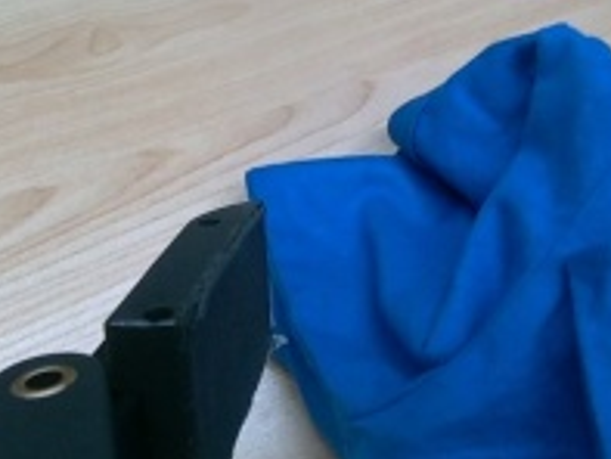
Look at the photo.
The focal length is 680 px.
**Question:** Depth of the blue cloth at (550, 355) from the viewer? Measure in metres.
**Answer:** Approximately 0.137 metres.

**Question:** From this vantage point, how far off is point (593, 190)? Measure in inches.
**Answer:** Roughly 5.8 inches.

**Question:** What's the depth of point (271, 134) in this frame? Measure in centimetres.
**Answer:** Roughly 23.4 centimetres from the viewpoint.

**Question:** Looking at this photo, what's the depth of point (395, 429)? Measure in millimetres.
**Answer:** Roughly 142 millimetres.

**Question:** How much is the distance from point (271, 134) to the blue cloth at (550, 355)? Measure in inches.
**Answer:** roughly 5.1 inches

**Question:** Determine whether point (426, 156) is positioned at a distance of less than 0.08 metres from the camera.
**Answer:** No

